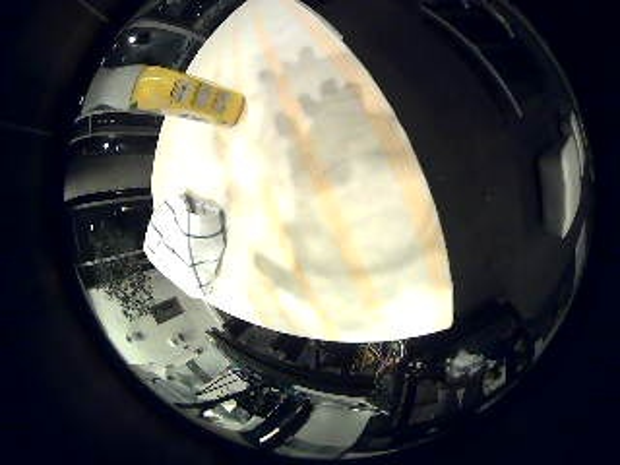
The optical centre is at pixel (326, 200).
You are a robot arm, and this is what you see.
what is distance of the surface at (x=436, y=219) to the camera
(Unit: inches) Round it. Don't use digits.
Four inches

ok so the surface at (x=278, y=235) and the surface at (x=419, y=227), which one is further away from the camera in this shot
The surface at (x=278, y=235)

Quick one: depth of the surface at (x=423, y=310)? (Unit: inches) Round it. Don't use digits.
Four inches

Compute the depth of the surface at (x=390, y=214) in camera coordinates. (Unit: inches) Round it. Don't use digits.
Four inches

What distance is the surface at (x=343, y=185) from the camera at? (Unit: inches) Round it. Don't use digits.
Five inches

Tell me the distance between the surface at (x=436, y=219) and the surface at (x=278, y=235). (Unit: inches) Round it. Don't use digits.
Six inches

